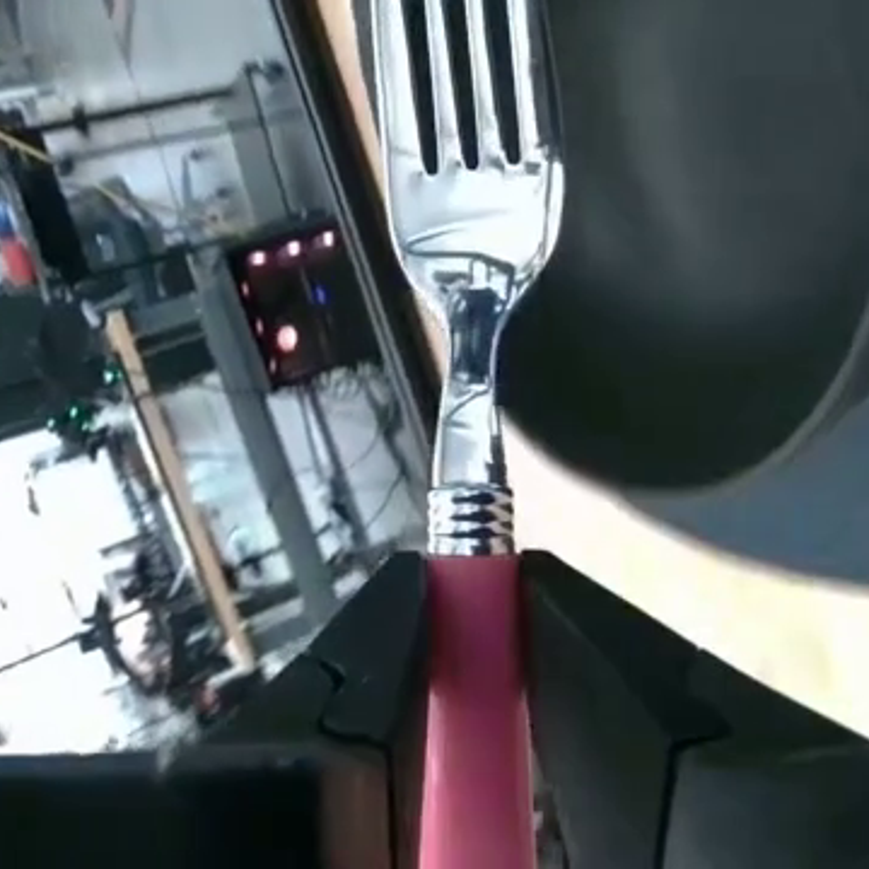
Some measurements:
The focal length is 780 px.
the fork height off gripper centerline, wrist view	up 2.7 inches
remaining TCP advance to the fork	0.9 inches
the pink handle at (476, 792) vertical misalignment, end effector frame	down 0.6 inches
